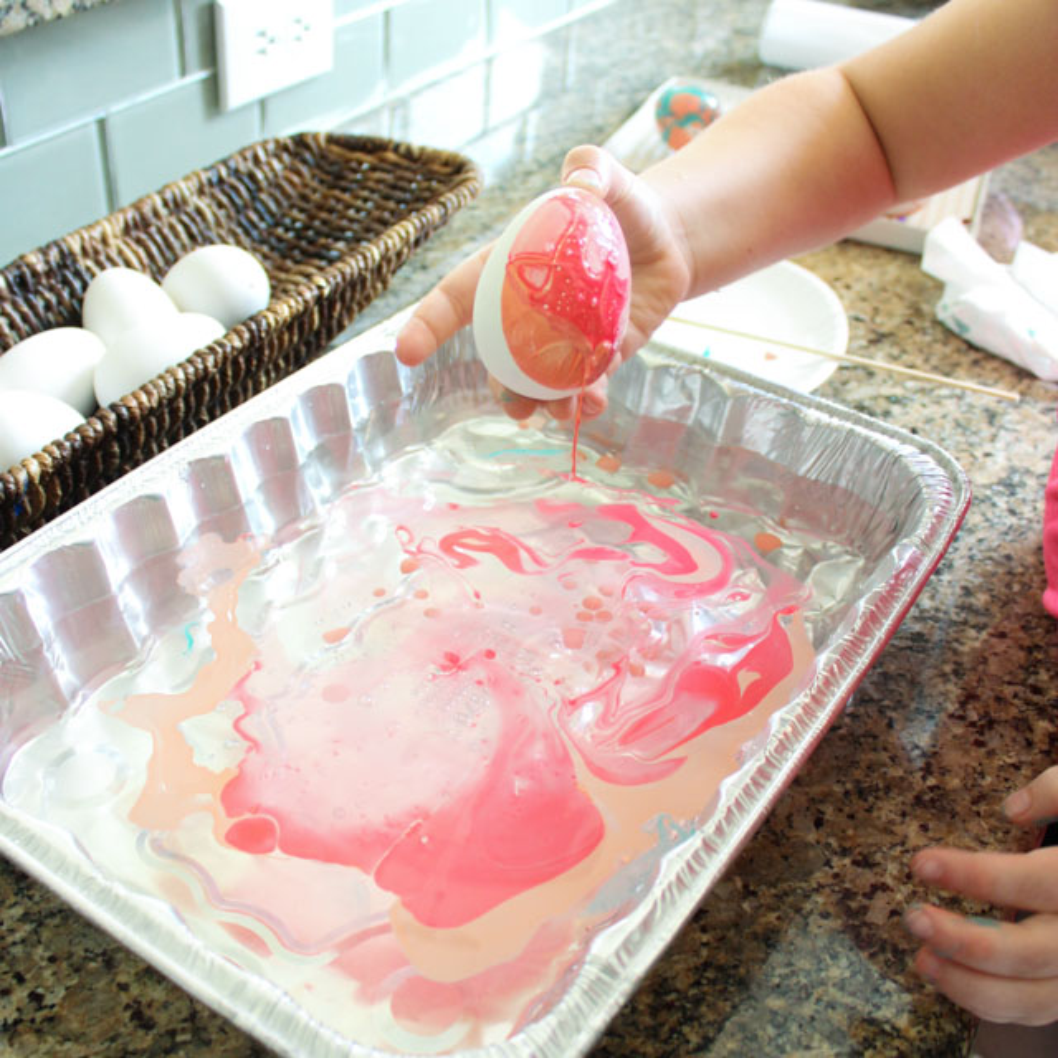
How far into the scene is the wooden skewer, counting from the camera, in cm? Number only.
74
